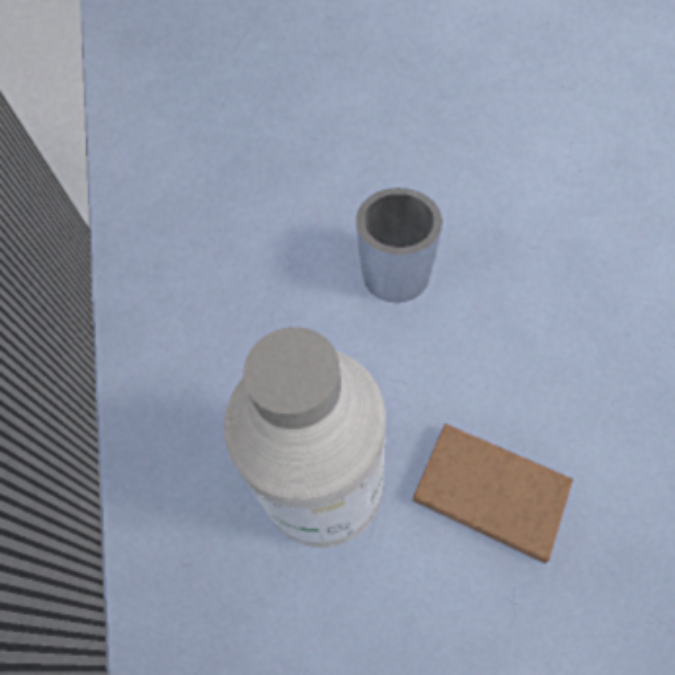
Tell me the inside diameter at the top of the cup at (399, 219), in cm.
3.8 centimeters.
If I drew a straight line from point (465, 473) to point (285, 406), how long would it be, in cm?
14.3 centimeters.
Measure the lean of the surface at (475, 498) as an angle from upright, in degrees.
90 deg.
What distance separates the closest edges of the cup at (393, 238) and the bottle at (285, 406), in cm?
8.2 centimeters.
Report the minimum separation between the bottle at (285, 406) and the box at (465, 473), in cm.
1.5 centimeters.
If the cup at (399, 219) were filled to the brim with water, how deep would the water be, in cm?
4.9 centimeters.
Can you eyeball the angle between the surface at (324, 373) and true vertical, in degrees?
89 deg.
